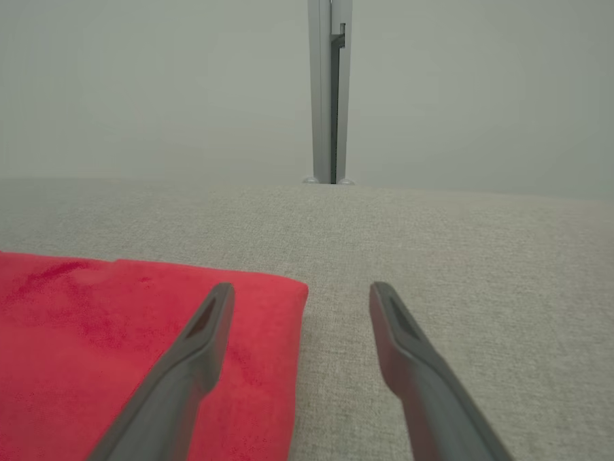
Q: How far does pixel (496, 131) lie from the point of view of this shot? Measure in cm. Format: JSON
A: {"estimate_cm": 59.5}
Q: How far does pixel (357, 346) lie from the point of view of this shot? Measure in cm. Format: JSON
A: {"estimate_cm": 16.4}
Q: How far does pixel (166, 146) lie from the point of view of this shot? Measure in cm. Format: JSON
A: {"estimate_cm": 72.9}
Q: How far does pixel (364, 226) lie from the point of view of this shot? Measure in cm. Format: JSON
A: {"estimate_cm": 27.2}
Q: How far does pixel (536, 323) lie from the point of view of this shot? Measure in cm. Format: JSON
A: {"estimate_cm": 17.7}
Q: How far does pixel (6, 175) lie from the point of view of this shot? Measure in cm. Format: JSON
A: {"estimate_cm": 85.4}
Q: Is pixel (13, 194) less than 18 cm out from the lens? Format: JSON
A: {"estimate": false}
